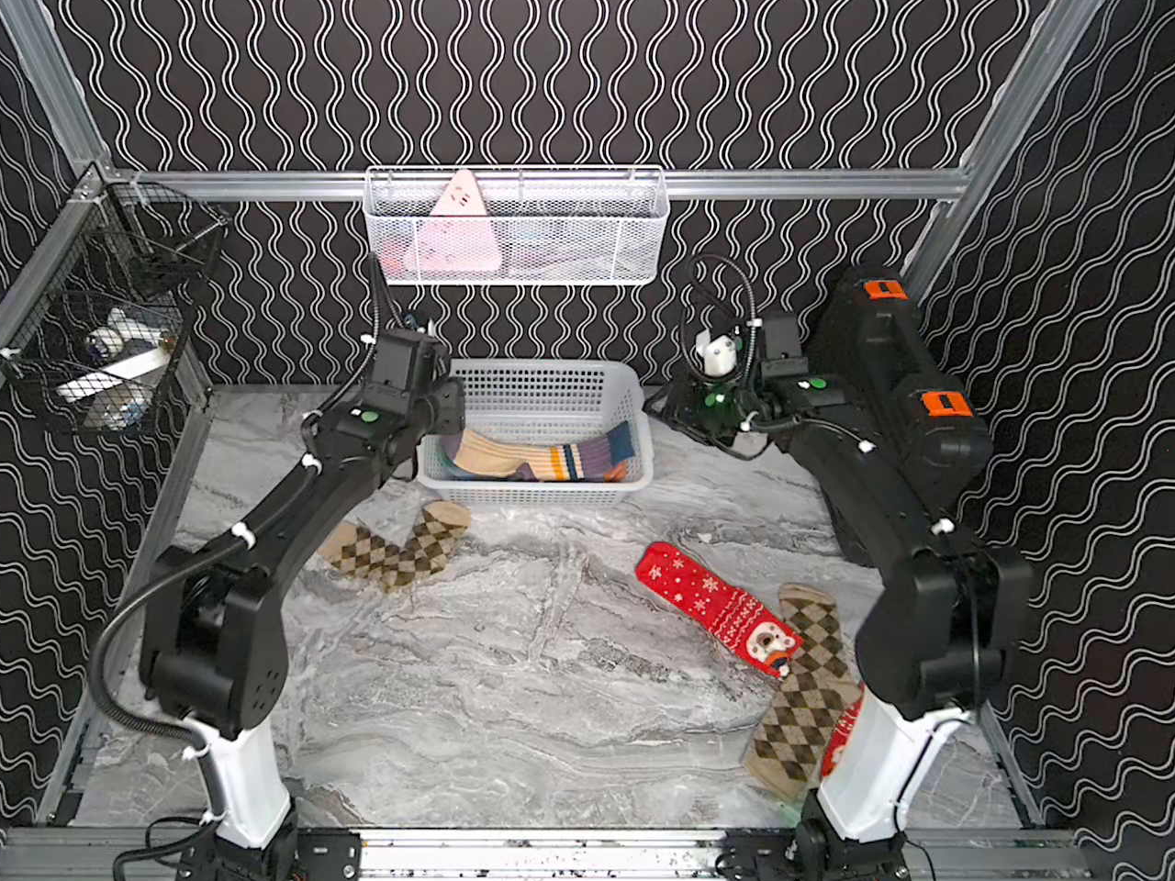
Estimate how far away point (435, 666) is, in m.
0.91
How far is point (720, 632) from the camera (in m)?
0.93
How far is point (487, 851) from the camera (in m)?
0.79
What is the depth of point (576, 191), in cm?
93.0
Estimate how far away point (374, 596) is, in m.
0.97
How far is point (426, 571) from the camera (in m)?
0.98
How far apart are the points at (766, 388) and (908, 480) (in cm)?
15.5
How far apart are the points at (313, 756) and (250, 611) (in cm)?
45.4
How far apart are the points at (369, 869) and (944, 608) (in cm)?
64.7
